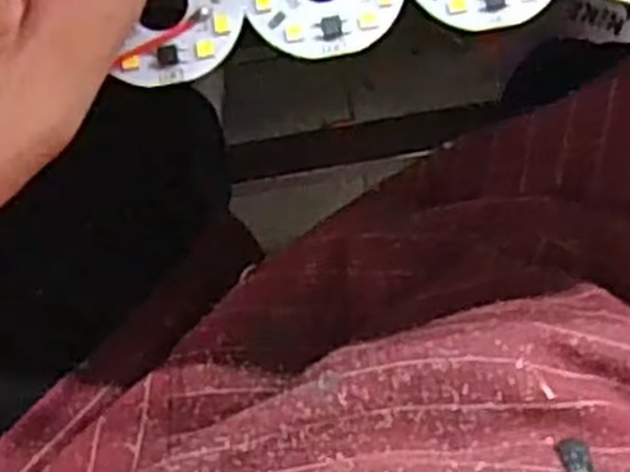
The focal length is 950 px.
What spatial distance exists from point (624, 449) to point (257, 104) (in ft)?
2.168

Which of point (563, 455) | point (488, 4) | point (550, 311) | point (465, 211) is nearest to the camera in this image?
point (488, 4)

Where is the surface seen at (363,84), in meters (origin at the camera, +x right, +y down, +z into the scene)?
(0.045, -0.140, 0.873)

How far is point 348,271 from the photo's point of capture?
12.49 inches

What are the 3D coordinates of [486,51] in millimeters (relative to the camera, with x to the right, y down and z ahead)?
(159, -172, 871)

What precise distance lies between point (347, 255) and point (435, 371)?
0.235ft

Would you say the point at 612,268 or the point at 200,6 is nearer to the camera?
the point at 200,6

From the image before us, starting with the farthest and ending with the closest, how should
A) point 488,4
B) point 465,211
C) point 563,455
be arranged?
point 465,211 → point 563,455 → point 488,4

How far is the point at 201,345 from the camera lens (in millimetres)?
295

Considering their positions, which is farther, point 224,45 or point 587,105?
point 587,105

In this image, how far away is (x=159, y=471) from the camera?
25.2cm

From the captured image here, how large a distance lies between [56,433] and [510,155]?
0.184m

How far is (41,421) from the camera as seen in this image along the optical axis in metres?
0.281

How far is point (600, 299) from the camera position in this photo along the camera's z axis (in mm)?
281

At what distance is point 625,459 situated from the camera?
0.808 ft

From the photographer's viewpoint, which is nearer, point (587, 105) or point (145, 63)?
point (145, 63)

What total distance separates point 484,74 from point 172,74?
2.406ft

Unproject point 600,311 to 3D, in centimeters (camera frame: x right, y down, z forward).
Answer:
(8.3, 2.2, 27.5)

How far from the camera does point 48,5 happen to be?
0.146 m

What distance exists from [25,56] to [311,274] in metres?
0.181

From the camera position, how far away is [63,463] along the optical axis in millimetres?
271

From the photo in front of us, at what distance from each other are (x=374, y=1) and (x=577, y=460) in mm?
132

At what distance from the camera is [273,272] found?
0.311 m
